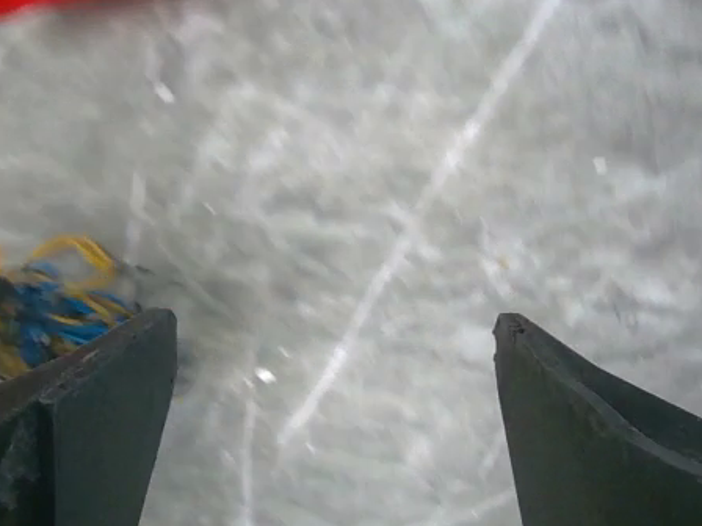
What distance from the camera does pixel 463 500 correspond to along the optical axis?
0.284 m

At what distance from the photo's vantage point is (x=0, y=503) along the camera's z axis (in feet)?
0.259

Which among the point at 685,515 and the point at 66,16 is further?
the point at 66,16

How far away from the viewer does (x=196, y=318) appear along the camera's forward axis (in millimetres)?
330

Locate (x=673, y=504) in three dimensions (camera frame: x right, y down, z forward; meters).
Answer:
(0.031, 0.023, 0.065)

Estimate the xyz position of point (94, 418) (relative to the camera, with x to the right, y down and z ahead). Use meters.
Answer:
(-0.039, 0.024, 0.105)

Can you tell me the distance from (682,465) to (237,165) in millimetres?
270

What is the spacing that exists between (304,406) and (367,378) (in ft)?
0.114

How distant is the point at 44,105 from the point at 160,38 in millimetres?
82

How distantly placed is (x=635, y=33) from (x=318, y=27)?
0.422 feet

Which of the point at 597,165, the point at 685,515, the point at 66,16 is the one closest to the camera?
the point at 685,515

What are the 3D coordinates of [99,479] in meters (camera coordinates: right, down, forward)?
(-0.039, 0.034, 0.107)

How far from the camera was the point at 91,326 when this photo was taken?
34.0cm

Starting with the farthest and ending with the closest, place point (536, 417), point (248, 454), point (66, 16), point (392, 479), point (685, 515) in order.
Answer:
point (66, 16) > point (248, 454) > point (392, 479) > point (536, 417) > point (685, 515)

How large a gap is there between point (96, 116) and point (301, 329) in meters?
0.155

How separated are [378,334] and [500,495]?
0.082 m

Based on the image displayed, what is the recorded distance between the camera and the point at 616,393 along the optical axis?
0.314 feet

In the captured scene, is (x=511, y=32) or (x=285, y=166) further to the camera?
(x=285, y=166)

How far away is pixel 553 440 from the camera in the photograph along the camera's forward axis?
0.103 metres

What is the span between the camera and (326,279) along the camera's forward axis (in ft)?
0.986

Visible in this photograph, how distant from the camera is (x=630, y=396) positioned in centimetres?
9.4

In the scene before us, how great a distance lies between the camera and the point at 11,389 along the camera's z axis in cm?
9.7

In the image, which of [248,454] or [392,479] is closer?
[392,479]
